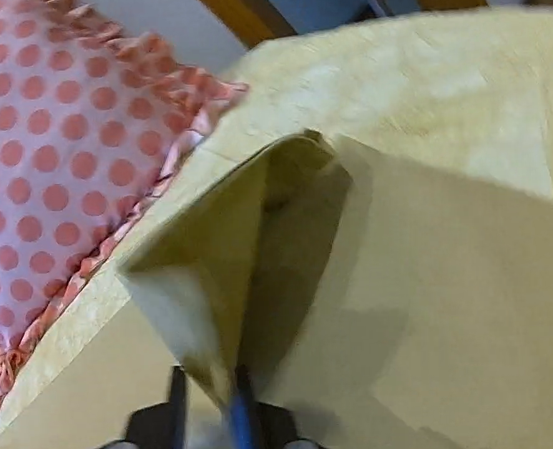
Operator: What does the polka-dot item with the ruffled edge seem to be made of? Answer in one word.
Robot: Fabric
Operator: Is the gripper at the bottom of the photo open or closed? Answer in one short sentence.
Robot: The gripper looks closed or nearly closed.
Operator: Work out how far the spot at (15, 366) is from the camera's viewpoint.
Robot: about 35.5 centimetres
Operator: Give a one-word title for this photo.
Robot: Folding
